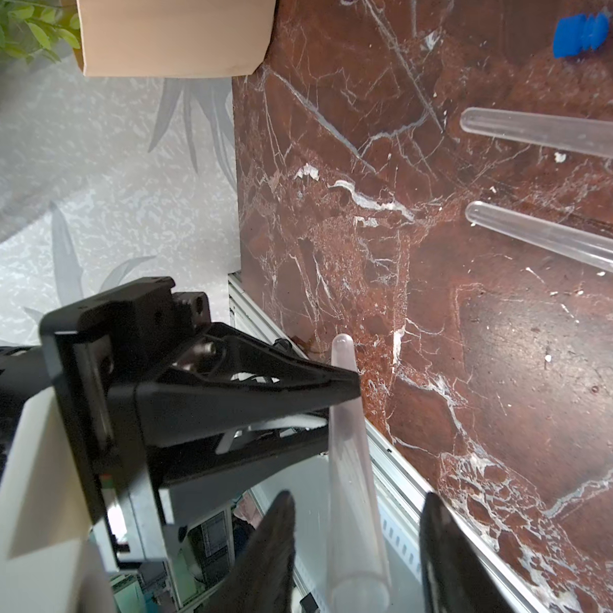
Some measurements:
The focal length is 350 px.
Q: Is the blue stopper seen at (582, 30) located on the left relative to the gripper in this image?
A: nope
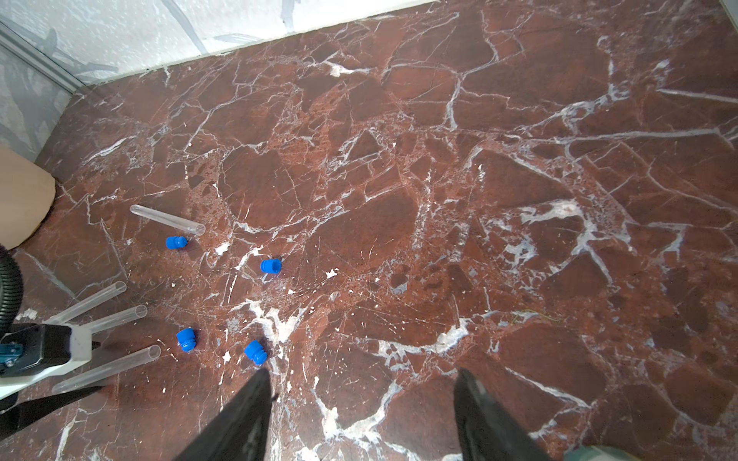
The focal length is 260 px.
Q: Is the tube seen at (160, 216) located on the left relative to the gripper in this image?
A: yep
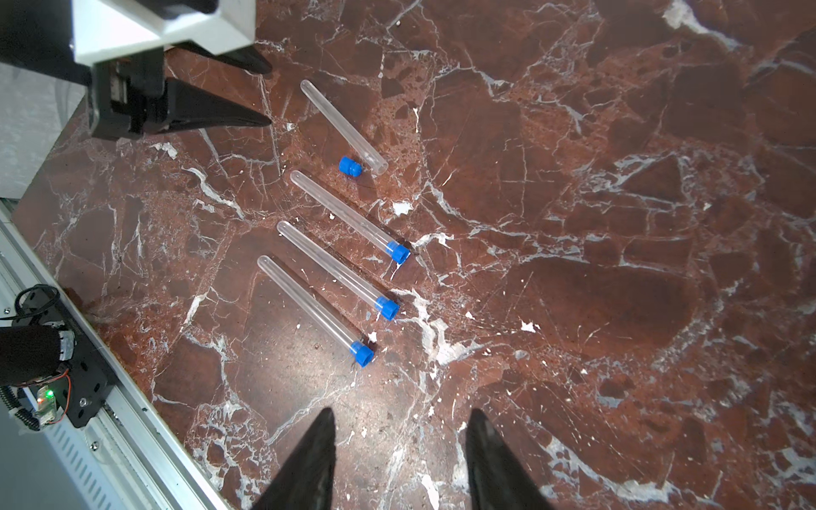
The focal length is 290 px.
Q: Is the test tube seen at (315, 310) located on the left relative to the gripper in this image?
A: yep
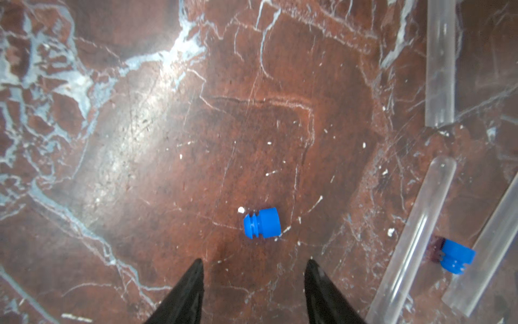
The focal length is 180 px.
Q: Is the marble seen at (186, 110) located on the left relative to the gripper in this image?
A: yep
